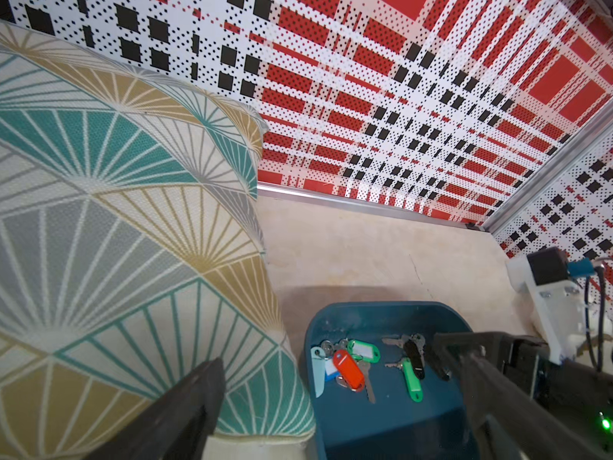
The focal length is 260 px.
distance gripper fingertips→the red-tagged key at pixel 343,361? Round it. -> roughly 0.24 meters
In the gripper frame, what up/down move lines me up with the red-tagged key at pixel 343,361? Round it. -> down by 0.19 meters
